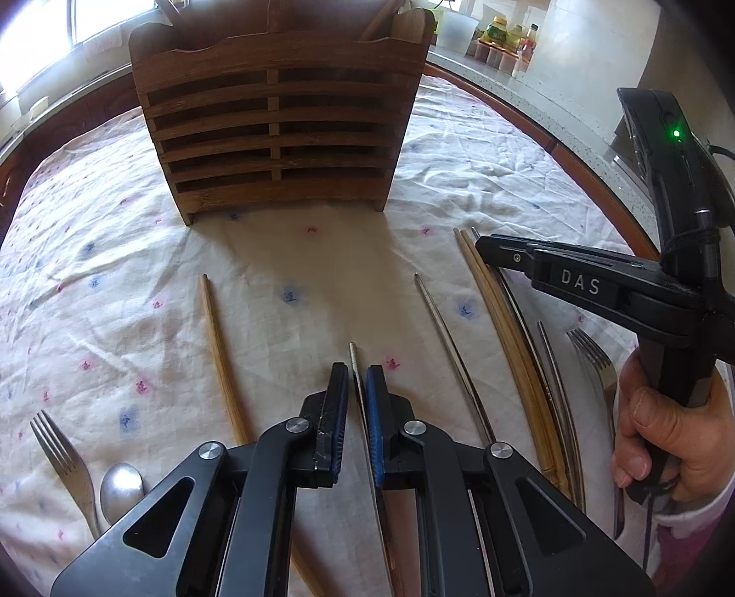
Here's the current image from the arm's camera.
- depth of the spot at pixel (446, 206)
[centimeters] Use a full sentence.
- Looking through the camera, the spot at pixel (446, 206) is about 19.8 centimeters away.
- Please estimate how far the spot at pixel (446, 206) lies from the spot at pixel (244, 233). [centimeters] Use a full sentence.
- The spot at pixel (446, 206) and the spot at pixel (244, 233) sit about 14.4 centimeters from each other.
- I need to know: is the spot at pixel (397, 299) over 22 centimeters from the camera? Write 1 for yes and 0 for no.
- 0
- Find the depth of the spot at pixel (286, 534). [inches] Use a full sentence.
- The estimated depth of the spot at pixel (286, 534) from the camera is 1.7 inches.
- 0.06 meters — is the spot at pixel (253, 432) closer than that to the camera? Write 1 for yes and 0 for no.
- 0
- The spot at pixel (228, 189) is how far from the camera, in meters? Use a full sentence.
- Measured from the camera, the spot at pixel (228, 189) is 0.149 meters away.
